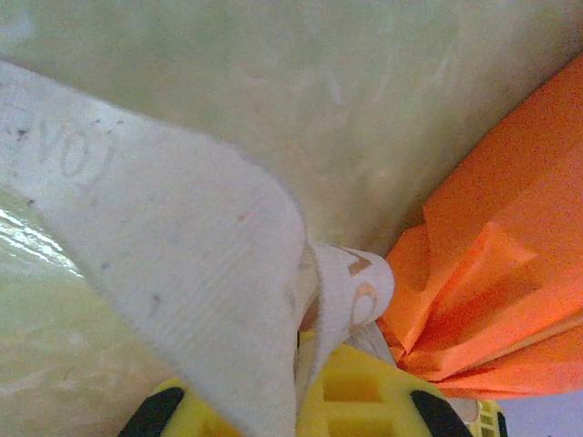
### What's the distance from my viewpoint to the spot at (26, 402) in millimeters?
128

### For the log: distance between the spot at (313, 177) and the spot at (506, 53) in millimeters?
90

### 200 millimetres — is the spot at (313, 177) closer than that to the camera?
Yes

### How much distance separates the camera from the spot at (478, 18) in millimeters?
121

